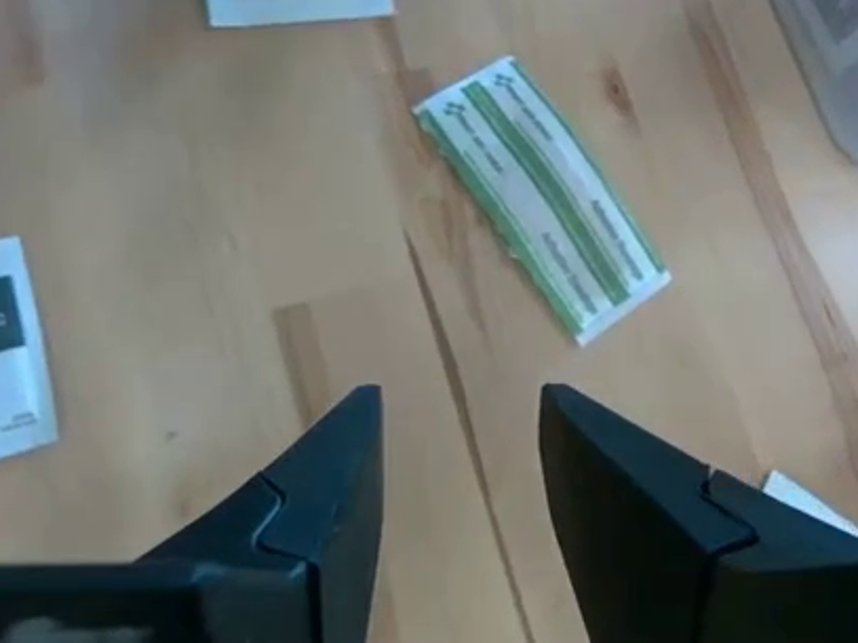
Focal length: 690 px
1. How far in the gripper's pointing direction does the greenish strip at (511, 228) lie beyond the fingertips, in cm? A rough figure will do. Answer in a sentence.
Moving straight along its axis, the tool tip reaches the level of the greenish strip at (511, 228) after 11 centimeters.
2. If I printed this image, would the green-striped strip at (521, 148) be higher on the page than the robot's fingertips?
Yes.
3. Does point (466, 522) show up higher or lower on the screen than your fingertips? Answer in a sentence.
In the shot, point (466, 522) appears lower than the fingertips.
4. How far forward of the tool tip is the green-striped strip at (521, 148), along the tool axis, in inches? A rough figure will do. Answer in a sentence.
The green-striped strip at (521, 148) lies ahead of the gripper tips, along the gripper axis, by 5 inches.
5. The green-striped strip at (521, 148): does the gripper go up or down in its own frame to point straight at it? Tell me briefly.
Move up.
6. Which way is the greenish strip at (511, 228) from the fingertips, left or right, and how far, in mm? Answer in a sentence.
Compared with the fingertips, the greenish strip at (511, 228) sits off to the side by 20 millimeters to the right.
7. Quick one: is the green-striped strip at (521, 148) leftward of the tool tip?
no
